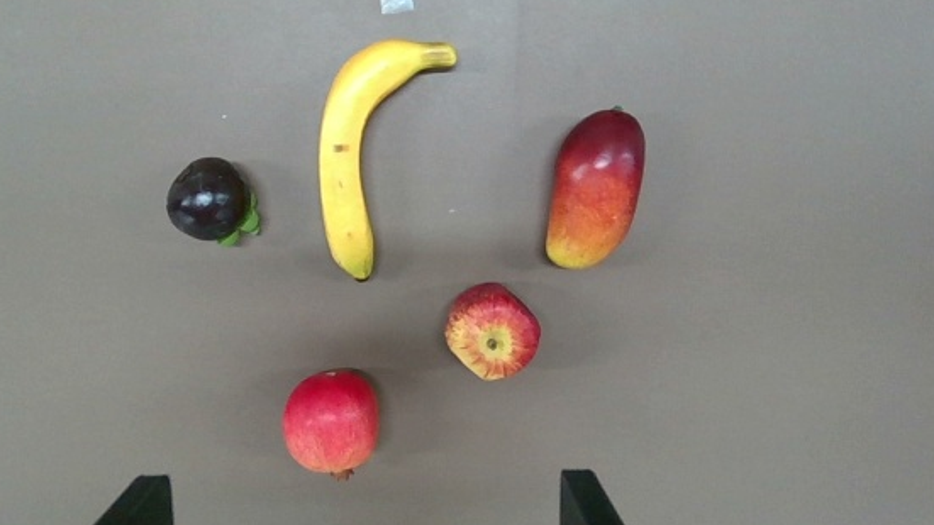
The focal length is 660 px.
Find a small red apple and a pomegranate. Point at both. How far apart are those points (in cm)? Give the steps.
Small red apple: at (492, 332), depth ≈ 47.9 cm
Pomegranate: at (329, 417), depth ≈ 49.3 cm
Gap in the image plane ≈ 13.7 cm
Depth gap = 49.3 - 47.9 = 1.4 cm
Distance = √(gap in the image plane² + depth gap²) = √(13.7² + 1.4²) = 13.8 cm
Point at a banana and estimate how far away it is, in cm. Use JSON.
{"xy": [385, 63], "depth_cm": 47.0}
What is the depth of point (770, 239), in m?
0.522
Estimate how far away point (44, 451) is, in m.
0.574
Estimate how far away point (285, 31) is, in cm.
49.9
